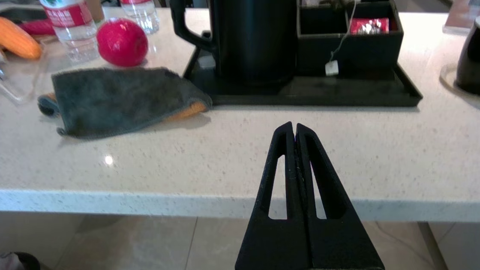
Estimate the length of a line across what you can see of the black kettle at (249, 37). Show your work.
Physical span ≈ 17.4 cm
Edges: (181, 37), (296, 37)
Span in the image = 296 - 181 = 115 px
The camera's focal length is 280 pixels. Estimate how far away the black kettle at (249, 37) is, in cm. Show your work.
Distance = focal length * physical span / span in the image = 280 * 17.4 / 115 = 42.4 cm
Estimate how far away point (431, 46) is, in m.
0.52
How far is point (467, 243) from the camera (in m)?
0.90
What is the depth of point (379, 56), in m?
0.45
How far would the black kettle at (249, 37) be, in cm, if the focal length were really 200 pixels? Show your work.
Distance = focal length * physical span / span in the image = 200 * 17.4 / 115 = 30.3 cm
